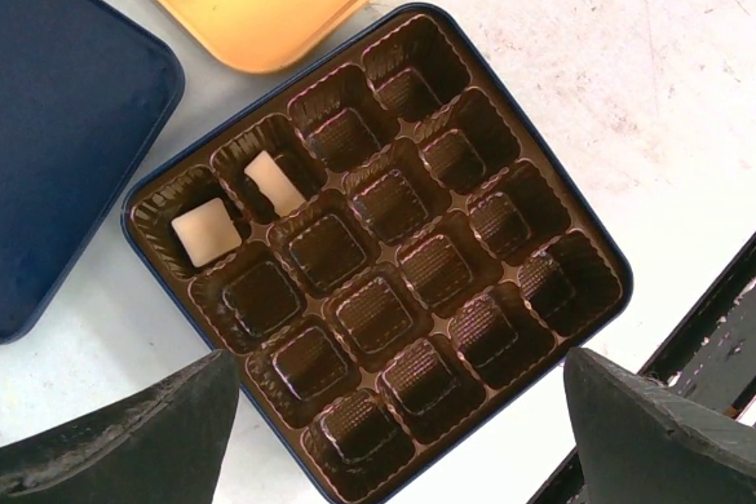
Picture the gripper moving 600 millimetres forward the way it points: would its fingertips end up past the yellow board near (x=257, y=22)?
A) Yes
B) No
A)

In this image, would the brown gridded insert be right or left of the yellow board near (x=257, y=22)?
A) left
B) right
B)

Tell me whether the brown gridded insert needs to go down or up in the image to reach the yellow board near (x=257, y=22).
A) down
B) up
B)

